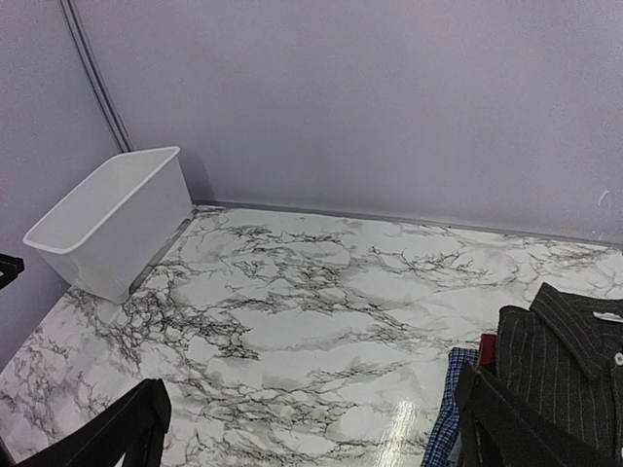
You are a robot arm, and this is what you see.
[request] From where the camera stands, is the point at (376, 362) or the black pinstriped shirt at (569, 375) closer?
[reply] The black pinstriped shirt at (569, 375)
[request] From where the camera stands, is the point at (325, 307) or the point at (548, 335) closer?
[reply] The point at (548, 335)
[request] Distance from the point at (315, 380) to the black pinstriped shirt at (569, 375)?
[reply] 0.295 m
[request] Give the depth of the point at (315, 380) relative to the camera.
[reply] 0.397 m
